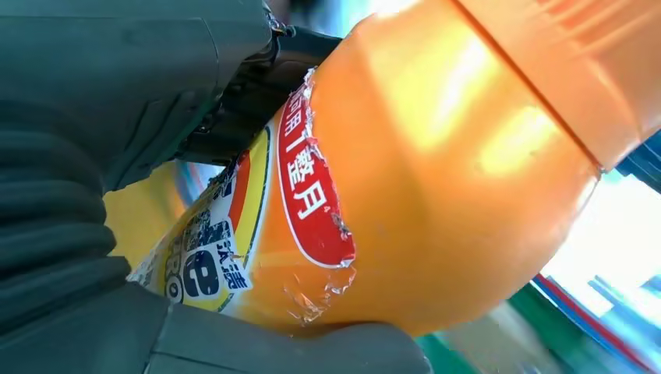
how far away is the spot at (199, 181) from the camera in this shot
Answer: 42.6 centimeters
